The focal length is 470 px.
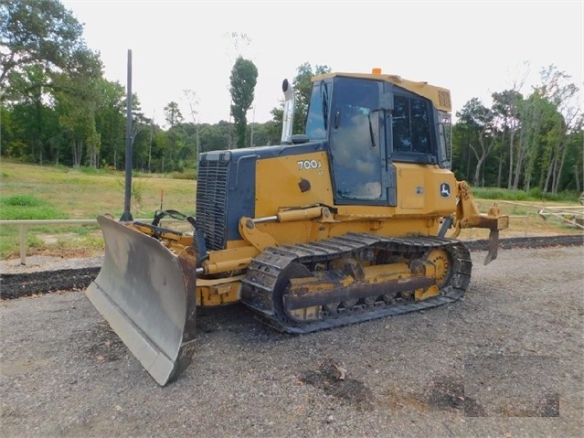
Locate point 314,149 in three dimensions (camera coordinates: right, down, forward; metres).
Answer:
(0.27, -0.82, 5.52)

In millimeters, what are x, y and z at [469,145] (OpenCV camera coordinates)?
(22862, -9428, 59969)

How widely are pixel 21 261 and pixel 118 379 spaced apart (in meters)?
4.89

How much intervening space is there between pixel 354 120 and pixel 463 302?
295cm

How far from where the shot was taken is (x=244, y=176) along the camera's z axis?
509cm

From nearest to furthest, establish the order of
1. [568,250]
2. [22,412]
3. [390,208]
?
[22,412]
[390,208]
[568,250]

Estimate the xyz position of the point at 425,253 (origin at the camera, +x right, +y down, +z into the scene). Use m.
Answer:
(1.80, 0.47, 6.27)

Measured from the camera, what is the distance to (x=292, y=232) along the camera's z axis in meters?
5.48

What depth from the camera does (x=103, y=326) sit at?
495 cm

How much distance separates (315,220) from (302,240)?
0.91ft

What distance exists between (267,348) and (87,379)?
161cm

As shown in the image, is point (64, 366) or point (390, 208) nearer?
point (64, 366)

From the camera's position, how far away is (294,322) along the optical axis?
192 inches

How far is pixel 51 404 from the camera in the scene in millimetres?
3381

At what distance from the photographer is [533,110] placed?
44844mm

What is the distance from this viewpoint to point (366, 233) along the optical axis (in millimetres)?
5887

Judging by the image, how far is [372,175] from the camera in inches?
228

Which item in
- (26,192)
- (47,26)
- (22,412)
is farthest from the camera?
(47,26)

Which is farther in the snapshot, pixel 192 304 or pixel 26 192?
pixel 26 192

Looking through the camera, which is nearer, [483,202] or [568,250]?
[568,250]

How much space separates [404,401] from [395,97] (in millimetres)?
3808

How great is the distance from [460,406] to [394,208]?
285cm

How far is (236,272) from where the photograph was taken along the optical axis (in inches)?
197
